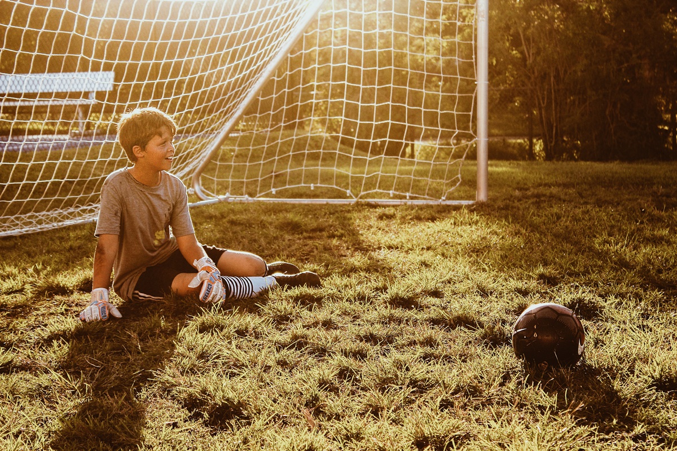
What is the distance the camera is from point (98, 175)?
779 centimetres

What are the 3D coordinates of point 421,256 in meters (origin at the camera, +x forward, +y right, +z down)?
(3.89, 0.60, 0.23)

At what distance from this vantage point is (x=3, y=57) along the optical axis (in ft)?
28.7

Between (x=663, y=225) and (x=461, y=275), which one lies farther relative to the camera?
(x=663, y=225)

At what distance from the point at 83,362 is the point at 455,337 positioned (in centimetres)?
173

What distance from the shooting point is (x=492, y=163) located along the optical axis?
993cm

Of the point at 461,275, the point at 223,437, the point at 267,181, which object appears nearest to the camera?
the point at 223,437

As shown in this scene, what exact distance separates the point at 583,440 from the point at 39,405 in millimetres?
2017

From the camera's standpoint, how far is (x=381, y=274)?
358cm

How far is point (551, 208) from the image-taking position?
5.18 metres

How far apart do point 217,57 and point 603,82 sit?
23.8ft

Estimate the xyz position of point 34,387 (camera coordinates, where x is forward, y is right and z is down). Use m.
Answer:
(2.24, -1.26, 0.67)

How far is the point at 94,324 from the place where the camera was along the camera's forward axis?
2.83 m

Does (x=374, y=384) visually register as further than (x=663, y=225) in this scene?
No

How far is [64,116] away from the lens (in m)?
8.23

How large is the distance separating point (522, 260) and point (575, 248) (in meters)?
0.48

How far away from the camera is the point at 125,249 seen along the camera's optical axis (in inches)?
122

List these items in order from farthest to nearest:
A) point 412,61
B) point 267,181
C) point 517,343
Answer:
point 412,61, point 267,181, point 517,343

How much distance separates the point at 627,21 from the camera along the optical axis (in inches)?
380

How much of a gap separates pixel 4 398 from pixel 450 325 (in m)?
2.00

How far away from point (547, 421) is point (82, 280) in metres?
3.00

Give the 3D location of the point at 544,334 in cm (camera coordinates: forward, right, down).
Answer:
(221, 85, 45)
